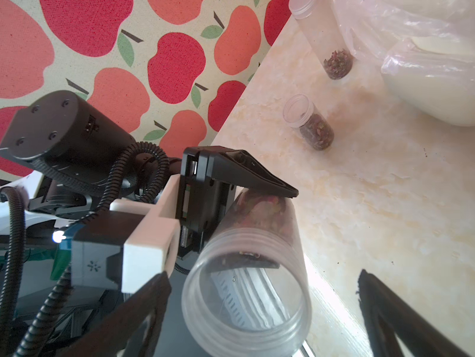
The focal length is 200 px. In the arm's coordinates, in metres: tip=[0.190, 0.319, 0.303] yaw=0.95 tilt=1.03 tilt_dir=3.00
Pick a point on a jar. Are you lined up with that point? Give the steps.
Jar: pixel (253, 247)
Where the gripper would land if it went straight down: (272, 285)
Offset right in the picture ~ -0.002 m
Offset up in the picture ~ 0.016 m
Picture right, in the arm's axes = (cos(yaw), sin(yaw)) = (cos(0.95), sin(0.95)) = (0.582, 0.813)
Picture up, in the arm's axes = (-sin(yaw), cos(yaw)) = (-0.813, 0.582)
Move = offset right * picture right + offset up * picture up = -0.002 * (0.582, 0.813) + 0.016 * (-0.813, 0.582) = (-0.014, 0.008) m
New position = tip + move = (0.190, 0.319) + (-0.014, 0.008) = (0.176, 0.327) m
Length of the move = sqrt((-0.014)**2 + 0.008**2) = 0.016 m
Lined up (within 0.02 m)? 0.016 < 0.02, so yes
